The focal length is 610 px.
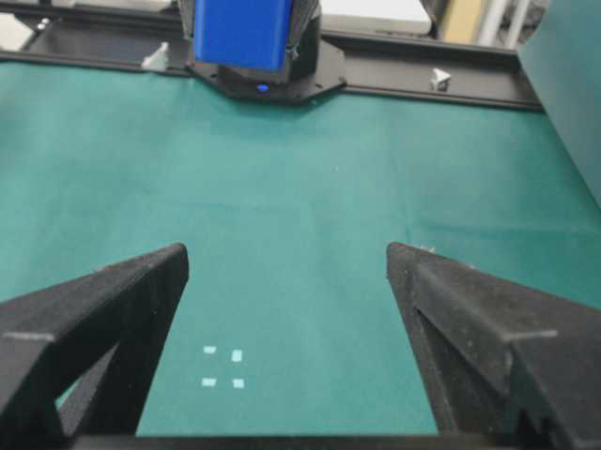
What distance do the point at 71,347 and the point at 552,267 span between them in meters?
0.54

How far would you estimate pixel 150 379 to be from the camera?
0.431 feet

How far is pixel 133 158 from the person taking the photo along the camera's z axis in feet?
1.95

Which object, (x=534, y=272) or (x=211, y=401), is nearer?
(x=211, y=401)

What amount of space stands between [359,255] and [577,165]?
299mm

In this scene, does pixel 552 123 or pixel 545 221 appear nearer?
pixel 545 221

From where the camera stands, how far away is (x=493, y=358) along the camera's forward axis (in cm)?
9.0

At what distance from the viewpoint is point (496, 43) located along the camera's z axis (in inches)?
71.27

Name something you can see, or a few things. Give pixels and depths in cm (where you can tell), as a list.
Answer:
- block (241, 32)
- black frame rail (441, 70): 79.1 cm

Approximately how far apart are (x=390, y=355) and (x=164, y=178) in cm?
27.1

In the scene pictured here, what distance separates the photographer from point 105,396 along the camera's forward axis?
0.12m

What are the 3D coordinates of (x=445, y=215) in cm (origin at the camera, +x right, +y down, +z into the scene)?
(14.6, -1.8, 59.4)

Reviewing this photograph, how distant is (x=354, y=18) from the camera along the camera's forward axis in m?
0.94

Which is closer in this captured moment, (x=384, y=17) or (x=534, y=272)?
(x=534, y=272)

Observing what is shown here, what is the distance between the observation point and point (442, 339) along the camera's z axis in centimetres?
12.6

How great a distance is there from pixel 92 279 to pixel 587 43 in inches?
27.40

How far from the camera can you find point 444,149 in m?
0.67

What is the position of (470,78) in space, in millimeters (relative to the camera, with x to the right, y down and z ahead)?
(227, -201, 790)
